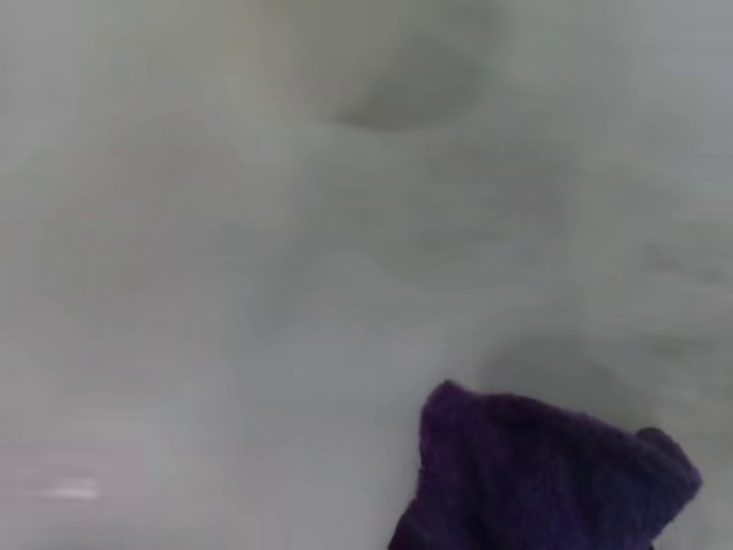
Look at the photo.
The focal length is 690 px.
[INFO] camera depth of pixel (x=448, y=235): 9.8 inches
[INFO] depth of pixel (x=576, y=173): 9.7 inches
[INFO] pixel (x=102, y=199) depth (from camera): 9.9 inches
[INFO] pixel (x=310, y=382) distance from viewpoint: 10.0 inches
